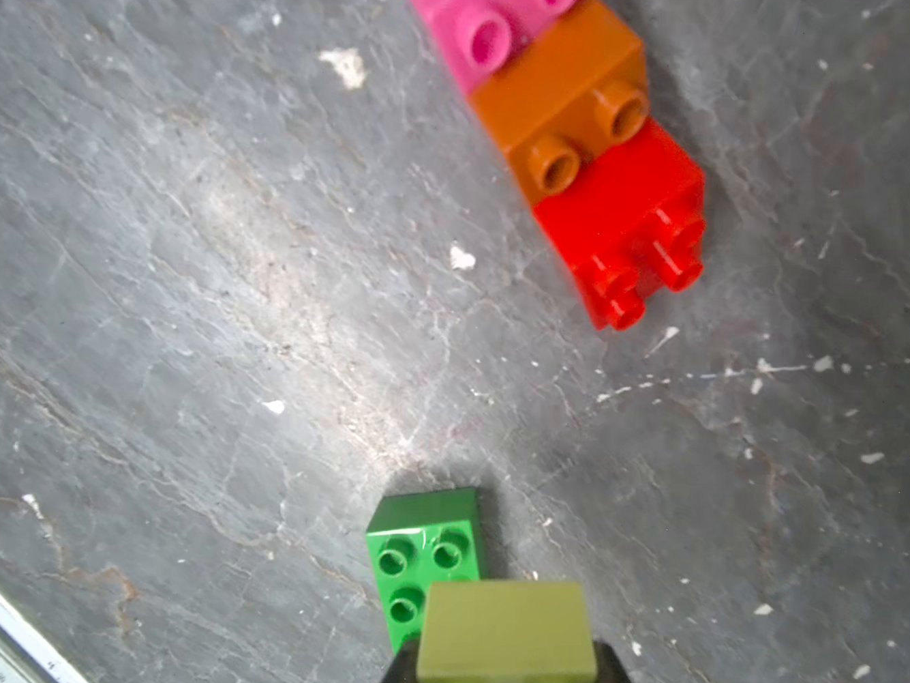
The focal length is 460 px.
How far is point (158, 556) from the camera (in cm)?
15.8
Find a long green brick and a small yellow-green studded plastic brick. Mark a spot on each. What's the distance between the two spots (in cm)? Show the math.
Long green brick: at (422, 532), depth ≈ 13.3 cm
Small yellow-green studded plastic brick: at (504, 666), depth ≈ 8.1 cm
Difference in the image plane ≈ 2.6 cm
Depth difference = 13.3 - 8.1 = 5.2 cm
Total distance = √(difference in the image plane² + depth difference²) = √(2.6² + 5.2²) = 5.8 cm
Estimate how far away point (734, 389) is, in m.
0.14
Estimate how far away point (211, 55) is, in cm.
11.6
